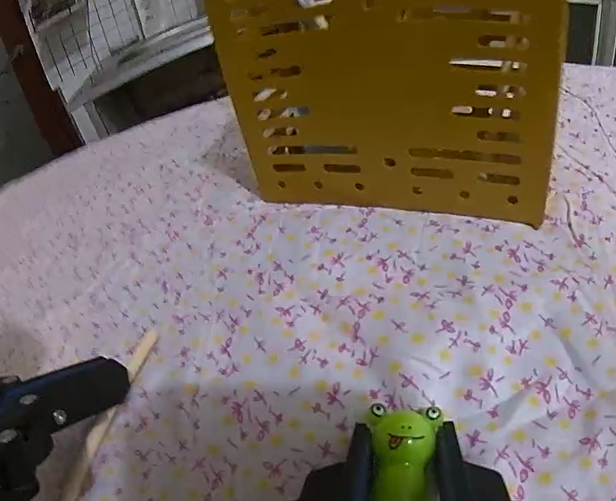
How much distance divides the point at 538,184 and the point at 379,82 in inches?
3.21

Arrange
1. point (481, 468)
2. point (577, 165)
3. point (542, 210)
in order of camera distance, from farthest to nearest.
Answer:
point (577, 165) > point (542, 210) > point (481, 468)

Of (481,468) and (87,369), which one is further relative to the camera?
(87,369)

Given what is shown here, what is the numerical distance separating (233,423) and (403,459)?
0.07 metres

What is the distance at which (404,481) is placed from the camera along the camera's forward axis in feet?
0.32

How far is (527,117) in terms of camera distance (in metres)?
0.15

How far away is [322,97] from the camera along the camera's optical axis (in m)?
0.18

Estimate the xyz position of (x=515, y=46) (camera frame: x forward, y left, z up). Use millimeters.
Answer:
(131, -71, 81)

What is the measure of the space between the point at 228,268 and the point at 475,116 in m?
0.13

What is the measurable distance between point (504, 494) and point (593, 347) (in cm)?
8.1

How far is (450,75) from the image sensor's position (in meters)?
0.15

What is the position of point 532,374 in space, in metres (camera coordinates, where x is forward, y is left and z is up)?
(0.122, -0.075, -0.040)

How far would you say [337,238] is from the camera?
0.646 feet

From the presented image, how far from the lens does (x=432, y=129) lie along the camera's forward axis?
0.17 metres

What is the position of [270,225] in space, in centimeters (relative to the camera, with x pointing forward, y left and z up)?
(21.6, 1.9, 1.3)

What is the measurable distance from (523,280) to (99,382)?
0.574 ft

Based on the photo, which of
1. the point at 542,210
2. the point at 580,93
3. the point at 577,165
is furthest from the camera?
the point at 580,93

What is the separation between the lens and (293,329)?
0.16 meters

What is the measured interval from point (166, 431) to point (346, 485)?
0.09 m

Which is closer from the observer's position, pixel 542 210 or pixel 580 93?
pixel 542 210

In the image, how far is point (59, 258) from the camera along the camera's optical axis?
0.27 metres

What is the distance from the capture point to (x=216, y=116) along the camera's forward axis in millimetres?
365

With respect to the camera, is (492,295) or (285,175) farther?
(285,175)
